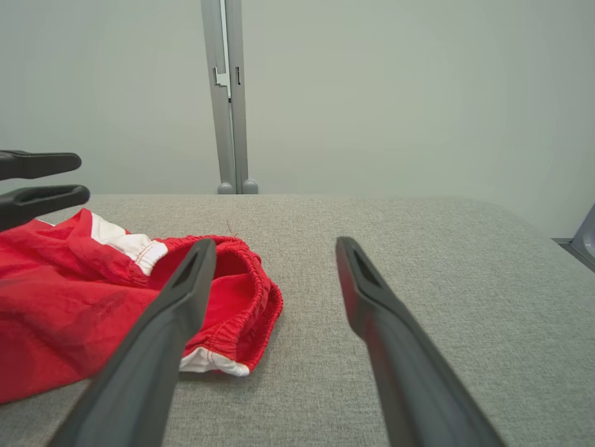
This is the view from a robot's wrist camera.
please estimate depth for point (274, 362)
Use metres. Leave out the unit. 0.200
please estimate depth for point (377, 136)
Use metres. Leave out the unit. 0.653
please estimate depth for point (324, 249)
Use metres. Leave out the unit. 0.305
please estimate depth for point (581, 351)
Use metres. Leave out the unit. 0.234
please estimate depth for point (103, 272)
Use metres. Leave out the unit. 0.204
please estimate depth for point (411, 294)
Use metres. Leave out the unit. 0.264
